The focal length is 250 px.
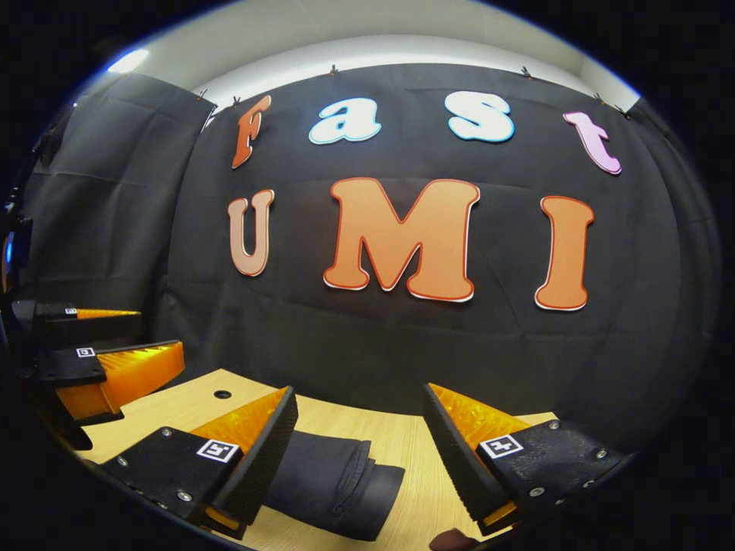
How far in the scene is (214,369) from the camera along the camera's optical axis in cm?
78.1

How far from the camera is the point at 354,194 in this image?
1.903 ft

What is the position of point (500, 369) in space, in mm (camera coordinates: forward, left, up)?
(502, -333, -259)

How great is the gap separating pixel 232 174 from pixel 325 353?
0.780m

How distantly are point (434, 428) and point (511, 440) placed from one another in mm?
55

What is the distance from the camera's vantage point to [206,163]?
2.449 feet

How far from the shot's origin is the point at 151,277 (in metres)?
0.766

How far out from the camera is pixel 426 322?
1.807 feet

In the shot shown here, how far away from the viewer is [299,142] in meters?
0.648

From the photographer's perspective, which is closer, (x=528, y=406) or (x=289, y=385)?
(x=528, y=406)

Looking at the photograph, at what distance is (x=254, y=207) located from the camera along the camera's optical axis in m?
0.700

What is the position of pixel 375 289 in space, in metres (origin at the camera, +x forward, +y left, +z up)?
(0.582, -0.019, -0.038)

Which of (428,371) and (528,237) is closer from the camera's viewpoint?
(528,237)

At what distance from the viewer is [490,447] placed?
62 mm

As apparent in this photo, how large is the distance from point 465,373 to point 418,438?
220mm

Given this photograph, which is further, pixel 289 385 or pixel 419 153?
pixel 289 385

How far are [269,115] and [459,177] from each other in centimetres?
73.2
